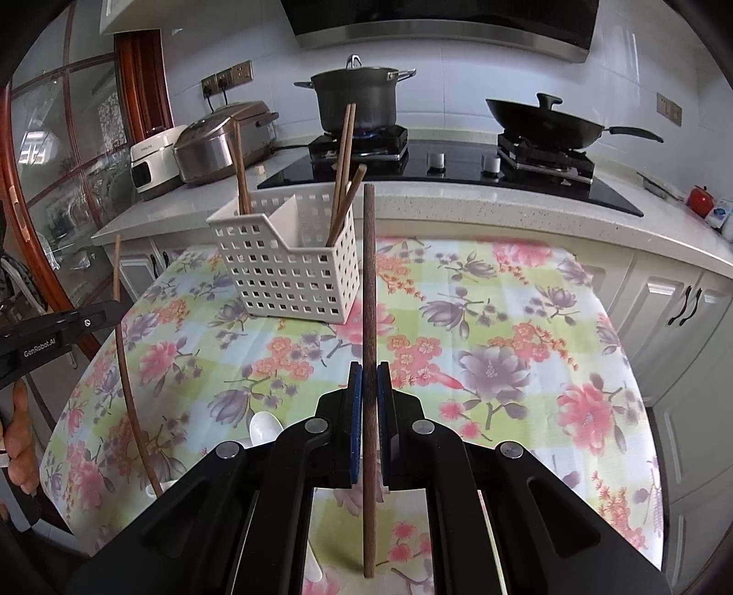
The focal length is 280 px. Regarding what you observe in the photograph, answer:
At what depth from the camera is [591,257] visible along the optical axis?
394 mm

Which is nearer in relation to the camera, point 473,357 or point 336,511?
point 336,511

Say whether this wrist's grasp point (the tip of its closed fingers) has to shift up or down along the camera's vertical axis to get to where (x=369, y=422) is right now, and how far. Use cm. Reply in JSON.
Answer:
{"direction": "down", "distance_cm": 2.0}

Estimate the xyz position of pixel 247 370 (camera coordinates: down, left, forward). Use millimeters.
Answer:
(77, 138, 295)

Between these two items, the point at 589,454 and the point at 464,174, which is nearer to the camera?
the point at 589,454

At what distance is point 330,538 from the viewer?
6.34 inches

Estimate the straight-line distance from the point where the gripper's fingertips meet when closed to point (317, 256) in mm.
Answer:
174

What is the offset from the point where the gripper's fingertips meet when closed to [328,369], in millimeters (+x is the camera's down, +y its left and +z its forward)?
(34, 43, 162)

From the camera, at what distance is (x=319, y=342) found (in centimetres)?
32.1

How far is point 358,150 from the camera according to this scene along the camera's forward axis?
56.9cm

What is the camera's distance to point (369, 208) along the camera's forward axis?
0.665ft

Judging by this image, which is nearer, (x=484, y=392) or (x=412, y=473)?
(x=412, y=473)

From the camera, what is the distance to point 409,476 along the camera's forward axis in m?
0.066

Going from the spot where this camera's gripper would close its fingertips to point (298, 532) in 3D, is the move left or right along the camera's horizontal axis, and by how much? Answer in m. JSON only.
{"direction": "left", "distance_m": 0.016}

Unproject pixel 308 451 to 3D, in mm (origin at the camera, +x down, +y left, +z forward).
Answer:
(41, 17, 69)

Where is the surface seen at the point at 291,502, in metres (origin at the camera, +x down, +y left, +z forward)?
(0.045, 0.017, 0.051)

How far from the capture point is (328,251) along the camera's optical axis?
0.865 ft

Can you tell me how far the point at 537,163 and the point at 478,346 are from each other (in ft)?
1.560

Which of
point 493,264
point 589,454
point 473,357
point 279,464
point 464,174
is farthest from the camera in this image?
point 464,174

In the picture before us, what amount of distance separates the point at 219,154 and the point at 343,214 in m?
0.579

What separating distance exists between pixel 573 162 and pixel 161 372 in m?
0.850

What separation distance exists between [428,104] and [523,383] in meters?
0.886

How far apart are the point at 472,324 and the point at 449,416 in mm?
126

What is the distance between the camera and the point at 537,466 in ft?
0.188

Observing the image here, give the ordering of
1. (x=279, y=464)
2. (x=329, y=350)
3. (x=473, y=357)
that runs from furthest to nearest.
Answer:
(x=329, y=350)
(x=473, y=357)
(x=279, y=464)

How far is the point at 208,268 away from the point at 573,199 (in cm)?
68.7

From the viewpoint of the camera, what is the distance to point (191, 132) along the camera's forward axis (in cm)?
56.9
